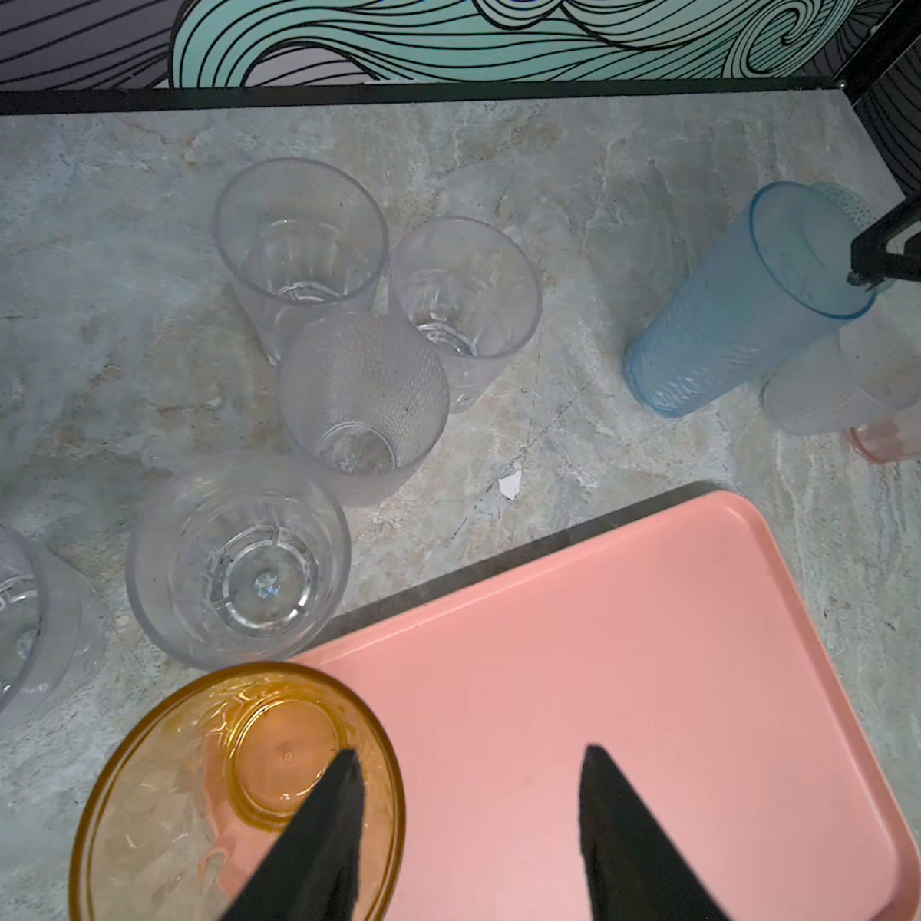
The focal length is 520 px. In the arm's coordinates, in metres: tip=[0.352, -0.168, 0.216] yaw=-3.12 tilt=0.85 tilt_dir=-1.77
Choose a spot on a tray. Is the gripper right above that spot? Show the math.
Tray: pixel (661, 677)
Spot straight below the gripper: (384, 701)
Error right in the image: about 0.175 m
Error up in the image: about 0.009 m
Image right, in the arm's axes = (cos(yaw), sin(yaw)) = (cos(-3.12), sin(-3.12)) = (-1.000, -0.022)
Image up, in the arm's axes = (-sin(yaw), cos(yaw)) = (0.022, -1.000)
Move = error right * image right + error up * image up = 0.175 * (-1.000, -0.022) + 0.009 * (0.022, -1.000) = (-0.175, -0.013) m
New position = tip + move = (0.352, -0.168) + (-0.175, -0.013) = (0.177, -0.181) m
Length of the move = sqrt((-0.175)^2 + (-0.013)^2) = 0.175 m
Lined up (within 0.02 m)? 0.175 >= 0.02, so no
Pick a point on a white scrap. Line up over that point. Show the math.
White scrap: pixel (508, 484)
Spot straight below the gripper: (384, 701)
Error right in the image: about 0.076 m
Error up in the image: about 0.123 m
Image right, in the arm's axes = (cos(yaw), sin(yaw)) = (cos(-3.12), sin(-3.12)) = (-1.000, -0.022)
Image up, in the arm's axes = (-sin(yaw), cos(yaw)) = (0.022, -1.000)
Move = error right * image right + error up * image up = 0.076 * (-1.000, -0.022) + 0.123 * (0.022, -1.000) = (-0.073, -0.125) m
New position = tip + move = (0.352, -0.168) + (-0.073, -0.125) = (0.279, -0.293) m
Length of the move = sqrt((-0.073)^2 + (-0.125)^2) = 0.145 m
Lined up to begin with (within 0.02 m)? 0.145 >= 0.02, so no
